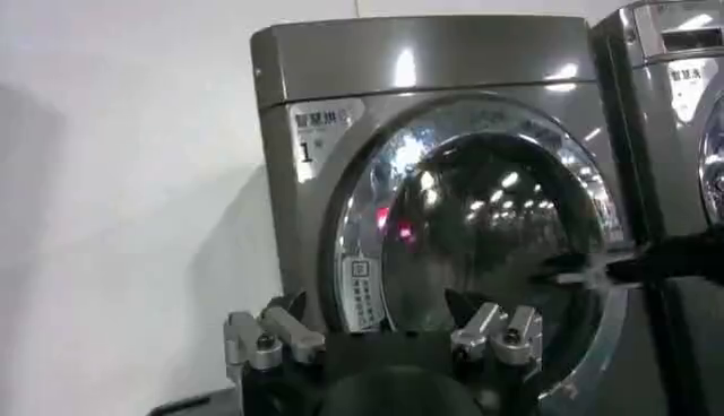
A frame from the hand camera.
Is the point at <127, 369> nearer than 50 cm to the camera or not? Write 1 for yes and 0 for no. 0
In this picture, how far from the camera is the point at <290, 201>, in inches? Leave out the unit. 22.4
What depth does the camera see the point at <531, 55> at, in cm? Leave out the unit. 67.8
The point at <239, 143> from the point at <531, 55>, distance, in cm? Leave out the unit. 94.3
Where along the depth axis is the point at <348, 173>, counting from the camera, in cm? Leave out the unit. 57.8
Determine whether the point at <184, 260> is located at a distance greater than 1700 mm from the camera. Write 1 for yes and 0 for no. 0
